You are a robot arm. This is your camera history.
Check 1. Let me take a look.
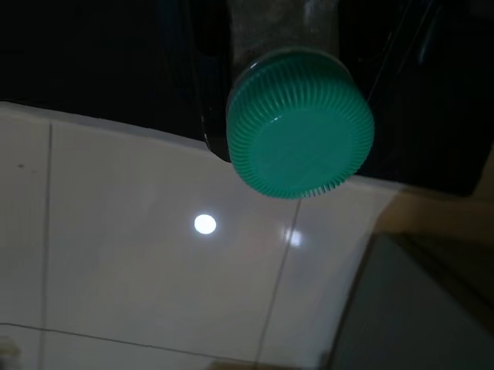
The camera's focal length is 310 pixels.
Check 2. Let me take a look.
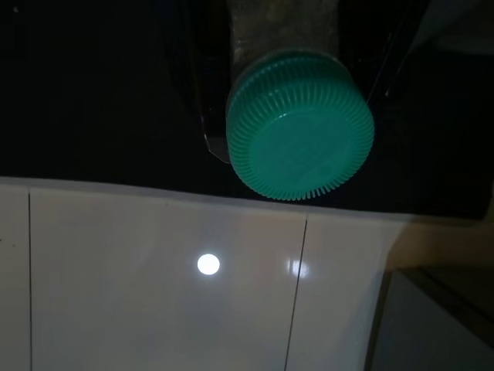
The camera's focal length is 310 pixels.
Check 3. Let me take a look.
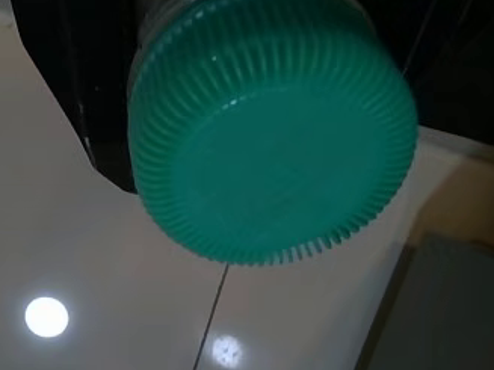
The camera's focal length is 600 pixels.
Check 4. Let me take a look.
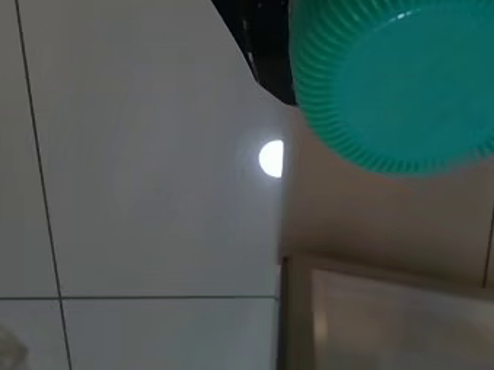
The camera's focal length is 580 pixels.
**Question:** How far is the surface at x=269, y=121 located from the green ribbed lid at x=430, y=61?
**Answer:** around 26.7 inches

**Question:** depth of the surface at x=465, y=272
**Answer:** around 31.7 inches

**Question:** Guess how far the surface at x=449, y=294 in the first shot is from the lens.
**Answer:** around 18.2 inches

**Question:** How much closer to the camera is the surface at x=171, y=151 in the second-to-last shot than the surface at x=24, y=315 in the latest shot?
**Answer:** 31.2 inches

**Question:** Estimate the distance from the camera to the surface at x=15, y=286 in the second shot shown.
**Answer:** around 24.6 inches

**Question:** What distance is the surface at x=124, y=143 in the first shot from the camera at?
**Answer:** around 25.6 inches

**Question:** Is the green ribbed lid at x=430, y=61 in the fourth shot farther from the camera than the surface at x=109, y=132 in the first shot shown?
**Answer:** nope

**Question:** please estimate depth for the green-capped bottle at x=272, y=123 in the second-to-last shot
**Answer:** around 2.6 inches

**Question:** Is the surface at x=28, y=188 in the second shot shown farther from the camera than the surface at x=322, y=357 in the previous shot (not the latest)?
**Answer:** nope

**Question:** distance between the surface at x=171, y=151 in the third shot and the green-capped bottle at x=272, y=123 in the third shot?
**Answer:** around 0.4 inches

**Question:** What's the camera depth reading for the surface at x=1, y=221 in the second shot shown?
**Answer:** around 23.6 inches

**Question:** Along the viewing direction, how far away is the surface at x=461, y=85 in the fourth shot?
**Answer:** around 2.5 inches

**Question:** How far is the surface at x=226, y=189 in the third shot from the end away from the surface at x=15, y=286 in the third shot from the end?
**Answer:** around 18.9 inches

